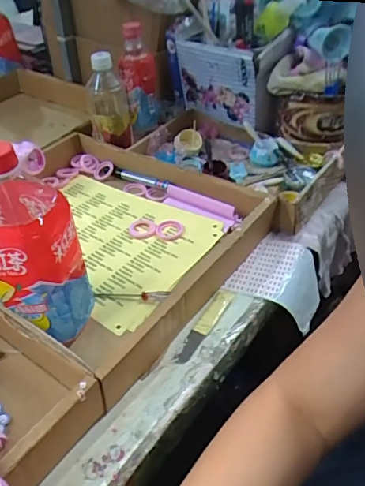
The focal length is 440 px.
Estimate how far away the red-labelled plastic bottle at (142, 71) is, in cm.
78.0
